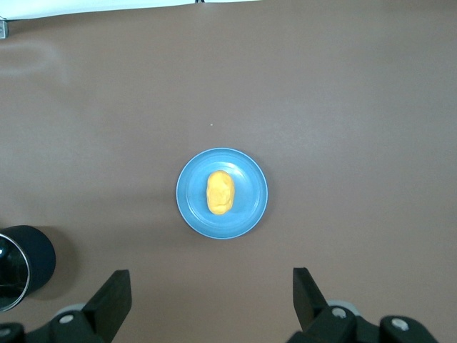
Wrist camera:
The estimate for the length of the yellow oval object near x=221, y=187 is 92 mm.
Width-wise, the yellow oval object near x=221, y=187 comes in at 57 mm.
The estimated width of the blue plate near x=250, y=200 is 196 mm.
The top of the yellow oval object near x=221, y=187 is 61 mm above the table.
